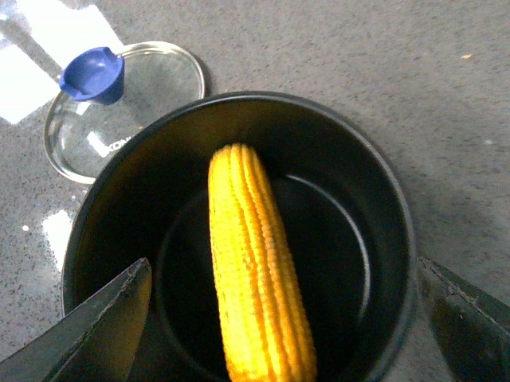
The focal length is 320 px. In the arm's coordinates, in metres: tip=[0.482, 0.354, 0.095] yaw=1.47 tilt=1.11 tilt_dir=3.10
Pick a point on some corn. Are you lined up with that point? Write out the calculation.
Corn: at (268, 342)
Spot straight below the gripper: (288, 319)
Error right in the image ~ -0.011 m
Error up in the image ~ -0.011 m
Image right, in the arm's axes = (cos(yaw), sin(yaw)) = (cos(1.47), sin(1.47)) = (0.101, 0.995)
Image up, in the arm's axes = (-sin(yaw), cos(yaw)) = (-0.995, 0.101)
Move = error right * image right + error up * image up = -0.011 * (0.101, 0.995) + (-0.011) * (-0.995, 0.101) = (0.010, -0.012) m
Goal = tip + move = (0.482, 0.354) + (0.010, -0.012) = (0.492, 0.342) m
Distance to move = sqrt(0.010**2 + (-0.012)**2) = 0.016 m
Lined up (within 0.02 m)? 0.016 < 0.02, so yes
